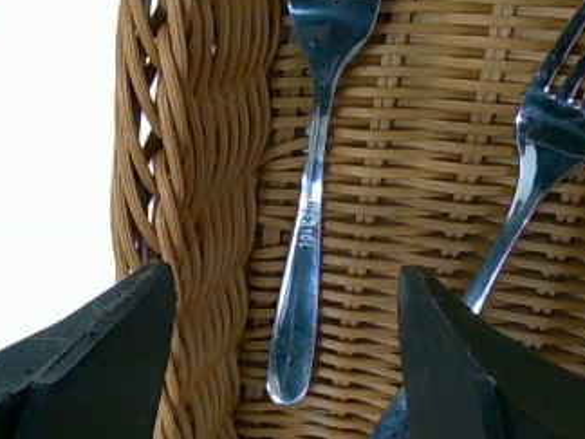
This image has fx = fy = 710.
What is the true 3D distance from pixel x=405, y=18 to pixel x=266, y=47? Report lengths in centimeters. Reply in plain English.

A straight line from pixel x=405, y=18 to pixel x=266, y=47 would be 3.9cm long.

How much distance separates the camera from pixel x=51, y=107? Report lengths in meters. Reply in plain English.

The distance between the lens and pixel x=51, y=107 is 0.233m.

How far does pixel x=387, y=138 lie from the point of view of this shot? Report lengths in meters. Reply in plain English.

Relative to the camera, pixel x=387, y=138 sits at a depth of 0.200m.

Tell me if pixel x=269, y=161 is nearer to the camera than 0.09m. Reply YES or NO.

NO.

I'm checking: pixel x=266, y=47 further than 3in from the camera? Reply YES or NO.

YES.

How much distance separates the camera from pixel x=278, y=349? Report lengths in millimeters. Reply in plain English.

The distance from the camera to pixel x=278, y=349 is 222mm.

